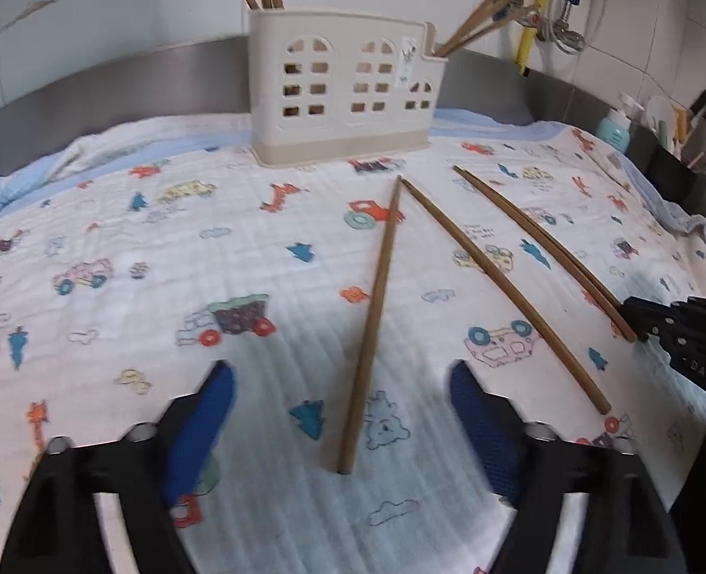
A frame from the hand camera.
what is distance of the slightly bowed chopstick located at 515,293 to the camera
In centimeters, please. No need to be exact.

approx. 20 centimeters

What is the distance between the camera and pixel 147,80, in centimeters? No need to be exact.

approx. 25 centimeters

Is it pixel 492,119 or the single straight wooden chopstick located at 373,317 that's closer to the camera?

the single straight wooden chopstick located at 373,317

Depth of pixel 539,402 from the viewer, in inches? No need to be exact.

approx. 6 inches

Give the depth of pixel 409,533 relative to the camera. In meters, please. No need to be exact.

approx. 0.10 meters

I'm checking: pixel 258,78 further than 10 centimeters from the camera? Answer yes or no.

yes

